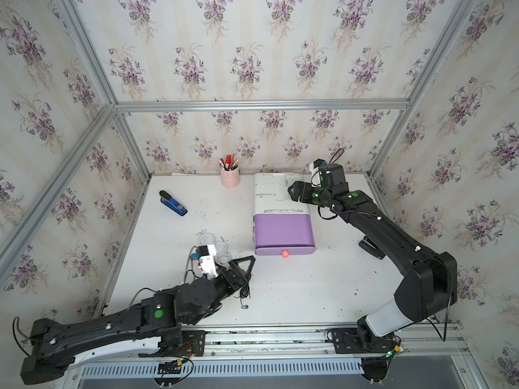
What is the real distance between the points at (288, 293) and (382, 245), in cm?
44.4
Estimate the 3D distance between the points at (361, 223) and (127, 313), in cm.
55.4
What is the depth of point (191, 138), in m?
1.106
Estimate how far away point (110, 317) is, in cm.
49.0
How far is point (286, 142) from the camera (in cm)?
114.4
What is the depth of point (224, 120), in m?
1.051
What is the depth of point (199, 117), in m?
1.035
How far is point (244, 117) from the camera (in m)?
1.036
